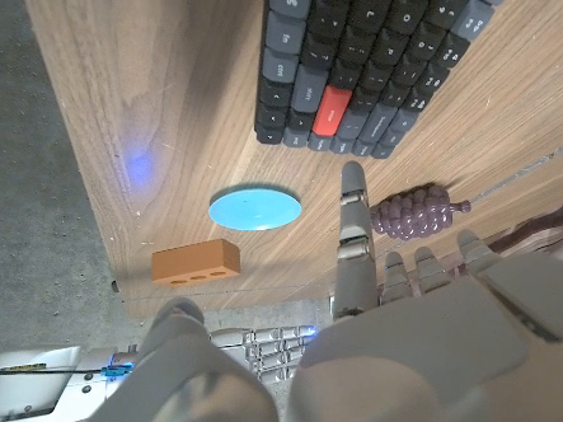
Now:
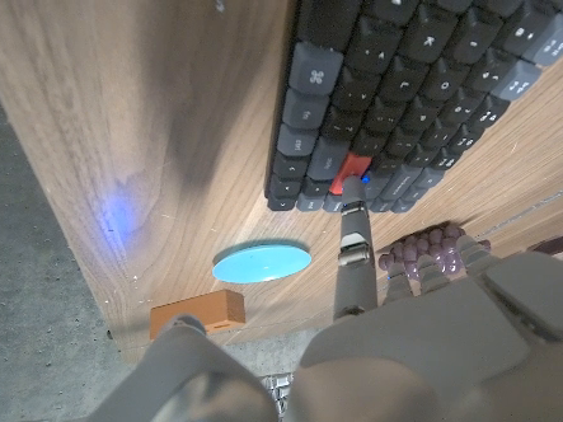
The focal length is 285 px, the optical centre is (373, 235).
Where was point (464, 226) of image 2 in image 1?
[449, 190]
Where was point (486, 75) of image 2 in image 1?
[442, 10]
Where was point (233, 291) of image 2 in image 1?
[229, 242]
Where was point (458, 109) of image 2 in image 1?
[421, 45]
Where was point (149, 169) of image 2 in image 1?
[151, 92]
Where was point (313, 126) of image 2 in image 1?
[293, 51]
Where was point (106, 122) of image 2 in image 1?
[114, 37]
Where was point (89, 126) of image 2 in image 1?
[100, 40]
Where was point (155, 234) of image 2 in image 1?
[157, 165]
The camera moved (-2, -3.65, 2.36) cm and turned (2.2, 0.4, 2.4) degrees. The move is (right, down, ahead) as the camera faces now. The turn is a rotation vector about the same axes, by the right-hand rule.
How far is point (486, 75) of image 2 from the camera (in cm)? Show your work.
In image 1: (442, 10)
Lens distortion: small, but non-square pixels can throw off triangulation
Depth by eye ≈ 12.7 cm
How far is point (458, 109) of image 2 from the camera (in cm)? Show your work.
In image 1: (421, 45)
Lens distortion: small, but non-square pixels can throw off triangulation
Depth by eye ≈ 14.2 cm
